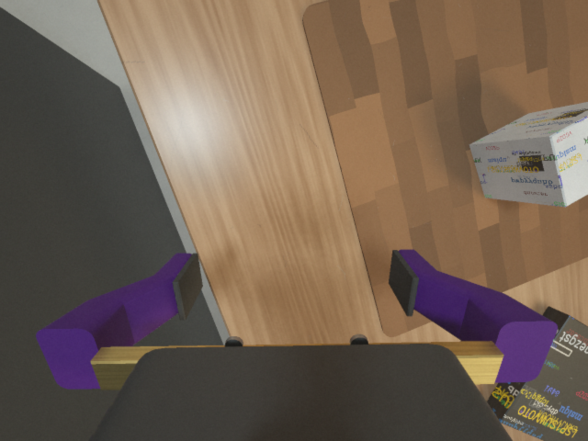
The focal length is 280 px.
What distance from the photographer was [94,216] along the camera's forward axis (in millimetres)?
519

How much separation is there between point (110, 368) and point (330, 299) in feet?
0.608

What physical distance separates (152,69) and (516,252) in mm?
345

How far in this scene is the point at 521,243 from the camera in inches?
10.45

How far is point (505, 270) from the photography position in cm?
26.8

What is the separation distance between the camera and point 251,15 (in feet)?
0.628

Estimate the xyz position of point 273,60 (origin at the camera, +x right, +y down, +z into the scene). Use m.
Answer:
(-0.015, -0.115, 0.199)

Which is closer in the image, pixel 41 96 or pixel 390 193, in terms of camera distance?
pixel 390 193

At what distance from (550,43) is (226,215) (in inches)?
12.01

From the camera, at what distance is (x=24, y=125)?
41.7cm

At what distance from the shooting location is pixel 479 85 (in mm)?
229

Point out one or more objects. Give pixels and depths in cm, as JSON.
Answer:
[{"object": "box", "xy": [537, 158], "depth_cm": 18.8}]

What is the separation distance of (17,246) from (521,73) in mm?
561

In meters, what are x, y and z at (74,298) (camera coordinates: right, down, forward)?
(-0.318, 0.113, 0.404)

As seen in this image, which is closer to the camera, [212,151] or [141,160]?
[212,151]

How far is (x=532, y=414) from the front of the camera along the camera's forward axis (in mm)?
284

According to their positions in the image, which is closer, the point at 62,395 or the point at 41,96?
the point at 62,395

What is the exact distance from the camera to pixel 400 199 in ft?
0.769
